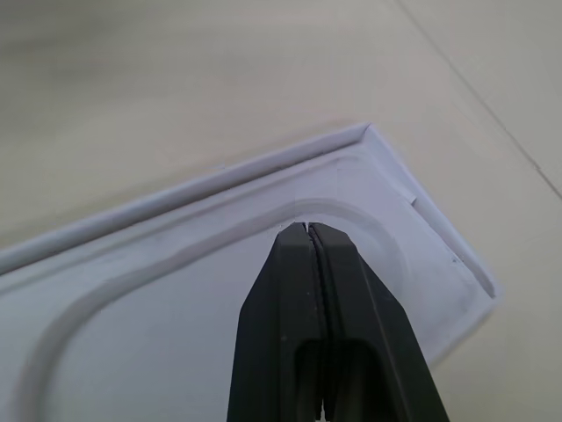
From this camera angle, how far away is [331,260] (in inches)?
2.79

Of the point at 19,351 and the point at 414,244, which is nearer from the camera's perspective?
the point at 19,351

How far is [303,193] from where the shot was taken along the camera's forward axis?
127 millimetres

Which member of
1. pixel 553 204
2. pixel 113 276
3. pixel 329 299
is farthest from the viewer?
pixel 553 204

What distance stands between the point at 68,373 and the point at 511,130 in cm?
25.3

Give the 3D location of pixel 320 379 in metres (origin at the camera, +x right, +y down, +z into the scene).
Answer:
(0.008, 0.029, 0.060)

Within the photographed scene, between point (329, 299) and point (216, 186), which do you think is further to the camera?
point (216, 186)

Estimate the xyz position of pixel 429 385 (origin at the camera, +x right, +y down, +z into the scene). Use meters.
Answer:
(0.024, 0.028, 0.054)

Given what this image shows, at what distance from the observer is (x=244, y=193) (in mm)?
121

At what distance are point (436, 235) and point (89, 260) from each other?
0.124 meters

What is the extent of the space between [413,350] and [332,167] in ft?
0.294

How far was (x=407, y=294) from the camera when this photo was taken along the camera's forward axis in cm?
11.8

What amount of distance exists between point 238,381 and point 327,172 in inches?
3.69

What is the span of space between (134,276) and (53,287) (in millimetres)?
21

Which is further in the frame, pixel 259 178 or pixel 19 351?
pixel 259 178

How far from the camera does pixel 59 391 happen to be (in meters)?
0.082

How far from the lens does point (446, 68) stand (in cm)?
22.8

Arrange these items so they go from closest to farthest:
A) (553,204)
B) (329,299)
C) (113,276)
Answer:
(329,299) < (113,276) < (553,204)

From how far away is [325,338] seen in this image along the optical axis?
0.058 metres

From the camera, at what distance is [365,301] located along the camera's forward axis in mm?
63

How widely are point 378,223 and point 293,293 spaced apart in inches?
2.94

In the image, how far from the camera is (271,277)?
0.228 feet

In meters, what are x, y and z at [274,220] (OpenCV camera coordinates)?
(-0.001, 0.003, 0.118)
